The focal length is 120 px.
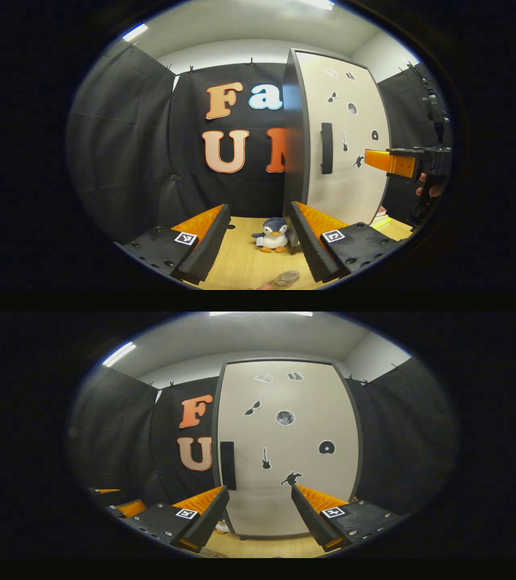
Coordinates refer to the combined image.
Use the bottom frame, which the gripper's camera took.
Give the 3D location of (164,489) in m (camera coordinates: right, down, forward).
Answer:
(-0.966, 0.524, 0.853)

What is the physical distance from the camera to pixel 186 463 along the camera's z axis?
0.925 meters

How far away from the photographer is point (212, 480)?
981 millimetres

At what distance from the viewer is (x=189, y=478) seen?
3.195ft

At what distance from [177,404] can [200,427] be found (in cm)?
37.8

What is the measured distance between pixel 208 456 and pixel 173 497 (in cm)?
70.2

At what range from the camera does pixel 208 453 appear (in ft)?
3.106

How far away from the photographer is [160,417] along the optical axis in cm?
81.2

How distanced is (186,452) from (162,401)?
2.087 ft

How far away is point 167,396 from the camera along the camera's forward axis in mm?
822

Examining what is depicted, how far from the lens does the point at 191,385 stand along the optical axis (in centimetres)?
90.0

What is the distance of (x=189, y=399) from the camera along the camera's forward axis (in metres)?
0.894

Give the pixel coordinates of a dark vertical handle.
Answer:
[228,465]

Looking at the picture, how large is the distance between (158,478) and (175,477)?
0.667 feet

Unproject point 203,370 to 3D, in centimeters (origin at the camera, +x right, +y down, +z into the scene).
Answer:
(-58.9, -91.4, 96.7)
